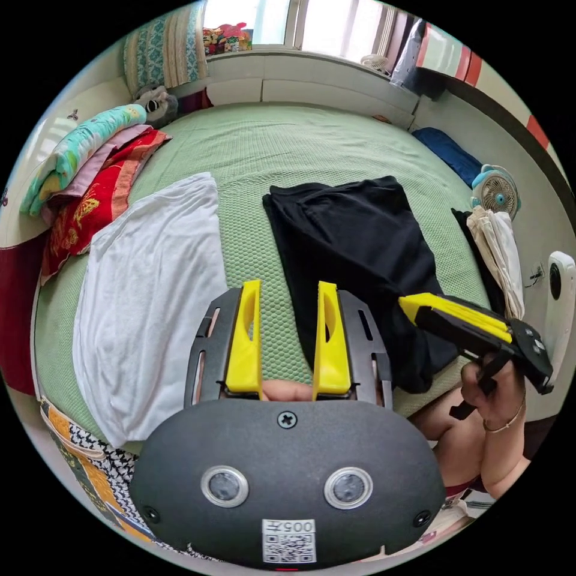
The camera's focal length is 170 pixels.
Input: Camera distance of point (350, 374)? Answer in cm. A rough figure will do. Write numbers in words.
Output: seven centimetres
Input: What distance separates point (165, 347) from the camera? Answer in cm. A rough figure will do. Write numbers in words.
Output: seventeen centimetres
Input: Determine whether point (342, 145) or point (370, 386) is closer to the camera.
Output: point (370, 386)
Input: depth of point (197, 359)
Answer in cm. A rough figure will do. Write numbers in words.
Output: seven centimetres
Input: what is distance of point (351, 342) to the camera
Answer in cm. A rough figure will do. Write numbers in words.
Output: eight centimetres
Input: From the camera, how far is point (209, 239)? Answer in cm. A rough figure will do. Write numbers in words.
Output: nineteen centimetres
